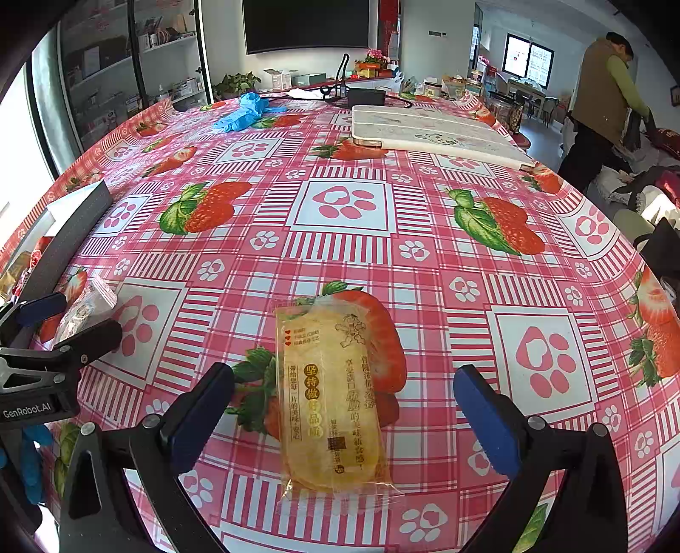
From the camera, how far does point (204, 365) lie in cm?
11.5

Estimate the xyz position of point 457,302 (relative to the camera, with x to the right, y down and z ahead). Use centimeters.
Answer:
(6.5, 0.6, 13.8)

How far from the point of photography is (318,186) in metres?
0.207

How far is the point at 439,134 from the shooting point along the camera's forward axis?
0.281m

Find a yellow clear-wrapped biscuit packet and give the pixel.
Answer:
[332, 400]

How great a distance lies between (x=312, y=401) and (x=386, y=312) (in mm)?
62

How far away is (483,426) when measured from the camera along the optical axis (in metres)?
0.074

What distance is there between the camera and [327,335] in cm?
11.1

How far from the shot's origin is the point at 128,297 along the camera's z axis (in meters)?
0.139

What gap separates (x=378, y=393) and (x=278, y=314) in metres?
0.060

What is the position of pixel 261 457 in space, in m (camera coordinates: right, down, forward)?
(-0.034, 0.070, 0.090)

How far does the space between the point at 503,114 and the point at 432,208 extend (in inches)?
55.10

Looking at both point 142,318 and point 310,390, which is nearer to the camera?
point 310,390

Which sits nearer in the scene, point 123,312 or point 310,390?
point 310,390

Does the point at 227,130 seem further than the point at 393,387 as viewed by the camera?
Yes

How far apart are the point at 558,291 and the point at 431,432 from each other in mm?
137

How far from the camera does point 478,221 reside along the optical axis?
18.1 cm

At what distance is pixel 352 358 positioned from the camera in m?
0.104
